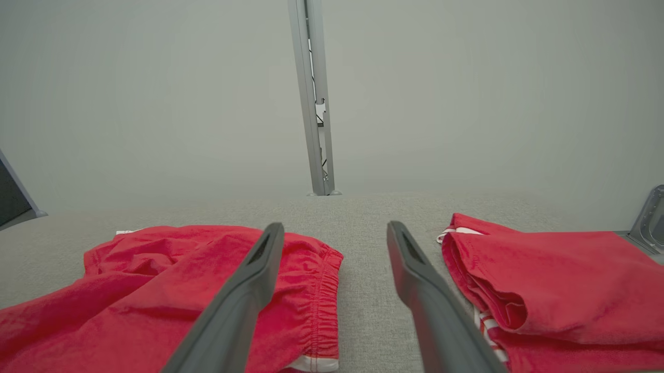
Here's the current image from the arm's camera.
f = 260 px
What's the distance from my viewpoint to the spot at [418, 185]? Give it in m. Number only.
0.719

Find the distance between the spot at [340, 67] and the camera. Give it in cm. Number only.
60.7

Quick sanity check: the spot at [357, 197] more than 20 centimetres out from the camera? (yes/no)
yes

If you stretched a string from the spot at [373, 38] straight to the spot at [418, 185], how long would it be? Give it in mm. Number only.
395

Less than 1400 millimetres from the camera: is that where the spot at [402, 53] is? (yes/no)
yes

